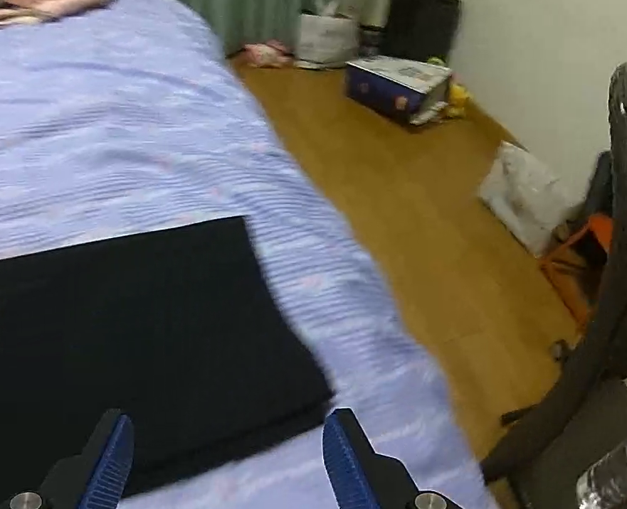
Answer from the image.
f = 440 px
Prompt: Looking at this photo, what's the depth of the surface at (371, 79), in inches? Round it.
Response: I'd say 67 inches.

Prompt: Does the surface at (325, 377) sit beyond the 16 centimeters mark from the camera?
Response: Yes.

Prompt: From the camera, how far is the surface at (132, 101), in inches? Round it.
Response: 21 inches from the camera.

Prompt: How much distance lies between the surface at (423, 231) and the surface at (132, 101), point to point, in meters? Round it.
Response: Around 1.00 meters.

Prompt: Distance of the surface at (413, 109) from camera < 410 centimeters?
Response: Yes.

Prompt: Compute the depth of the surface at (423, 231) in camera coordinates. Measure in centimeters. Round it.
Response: I'd estimate 133 centimeters.

